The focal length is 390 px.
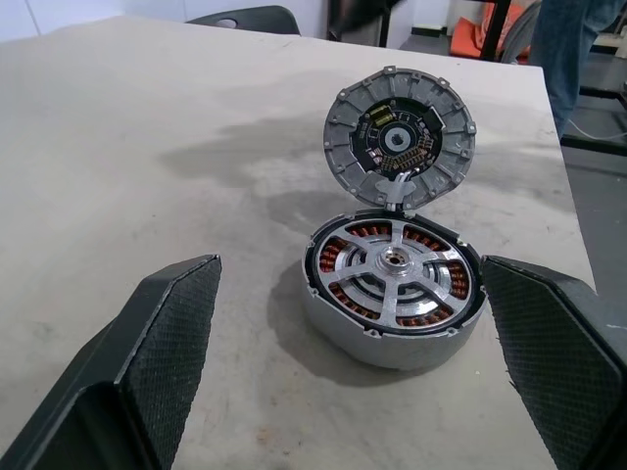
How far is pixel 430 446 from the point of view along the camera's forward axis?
141 mm

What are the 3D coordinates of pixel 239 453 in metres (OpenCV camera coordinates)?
(-0.027, 0.081, 0.139)

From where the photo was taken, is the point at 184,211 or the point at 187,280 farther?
the point at 184,211

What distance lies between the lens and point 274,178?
28.5cm

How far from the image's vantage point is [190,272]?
0.085m

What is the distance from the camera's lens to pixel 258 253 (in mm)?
222

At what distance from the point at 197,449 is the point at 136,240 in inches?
5.25

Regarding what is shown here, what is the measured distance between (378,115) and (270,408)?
0.155 m

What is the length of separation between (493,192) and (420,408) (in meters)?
0.187

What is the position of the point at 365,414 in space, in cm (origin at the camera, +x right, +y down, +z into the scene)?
(2.1, 7.2, 15.1)

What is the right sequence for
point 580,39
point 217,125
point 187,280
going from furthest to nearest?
point 580,39, point 217,125, point 187,280

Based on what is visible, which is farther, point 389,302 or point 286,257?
point 286,257

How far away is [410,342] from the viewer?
0.148 m

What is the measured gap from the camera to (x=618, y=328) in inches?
2.51

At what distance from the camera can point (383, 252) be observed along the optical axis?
0.181 m

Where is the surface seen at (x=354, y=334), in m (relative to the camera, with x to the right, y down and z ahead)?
(0.017, 0.041, 0.157)

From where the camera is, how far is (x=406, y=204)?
20.7 centimetres

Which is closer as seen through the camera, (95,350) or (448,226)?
(95,350)

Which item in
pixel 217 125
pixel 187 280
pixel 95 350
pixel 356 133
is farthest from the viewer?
pixel 217 125

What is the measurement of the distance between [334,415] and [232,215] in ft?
0.470

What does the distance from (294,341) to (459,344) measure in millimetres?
73

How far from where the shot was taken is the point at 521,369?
0.083 metres

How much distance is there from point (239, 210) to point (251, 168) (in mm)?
54
